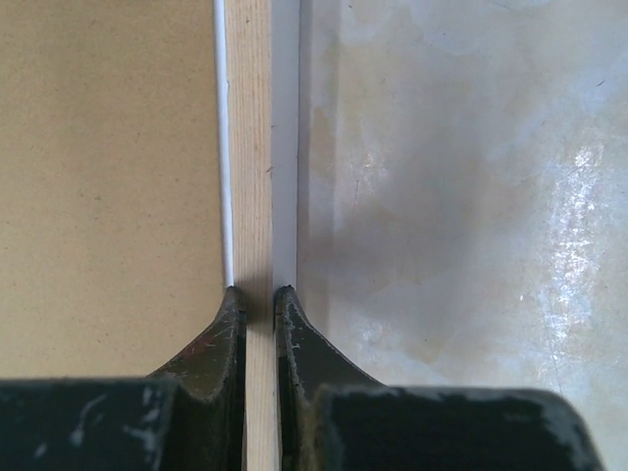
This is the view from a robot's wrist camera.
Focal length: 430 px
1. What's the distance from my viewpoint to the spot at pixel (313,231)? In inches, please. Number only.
5.9
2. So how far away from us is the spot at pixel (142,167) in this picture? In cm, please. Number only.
15.5
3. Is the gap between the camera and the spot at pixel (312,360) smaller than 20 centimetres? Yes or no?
yes
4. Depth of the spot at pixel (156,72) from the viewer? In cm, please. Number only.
14.4
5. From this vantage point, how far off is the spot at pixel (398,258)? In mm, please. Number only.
141
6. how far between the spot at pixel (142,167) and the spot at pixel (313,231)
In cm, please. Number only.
6.9
